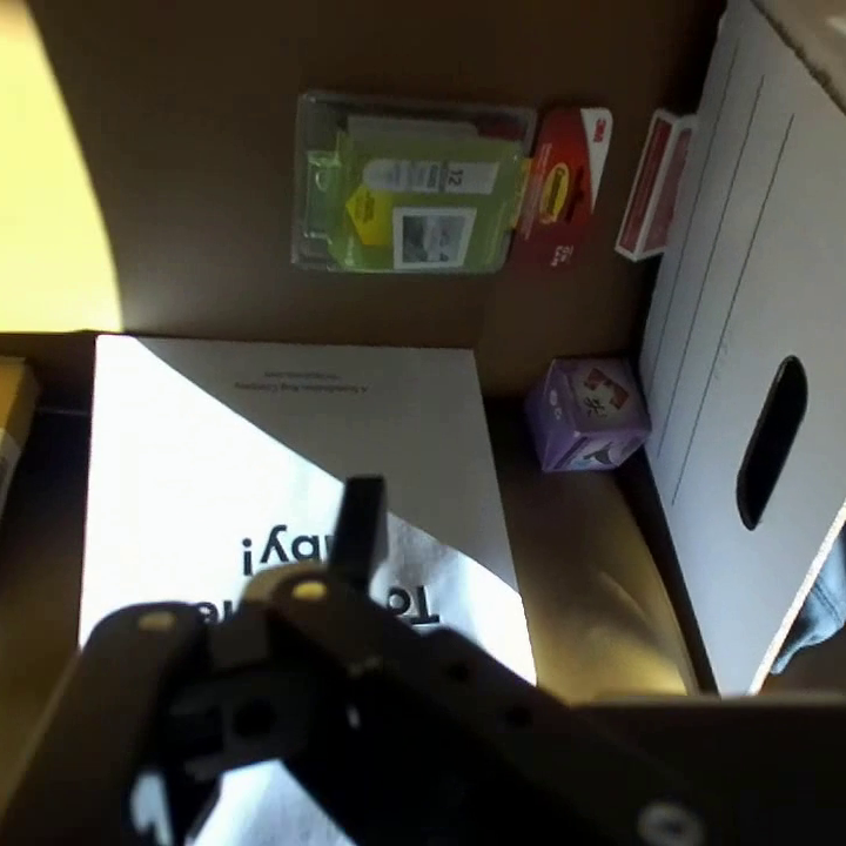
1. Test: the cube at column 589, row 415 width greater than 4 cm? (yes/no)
yes
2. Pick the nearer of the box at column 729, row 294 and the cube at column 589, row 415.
the box
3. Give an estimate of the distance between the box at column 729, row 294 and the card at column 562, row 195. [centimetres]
about 11.9 cm
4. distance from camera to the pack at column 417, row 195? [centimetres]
about 45.8 cm
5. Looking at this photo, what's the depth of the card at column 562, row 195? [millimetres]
about 486 mm
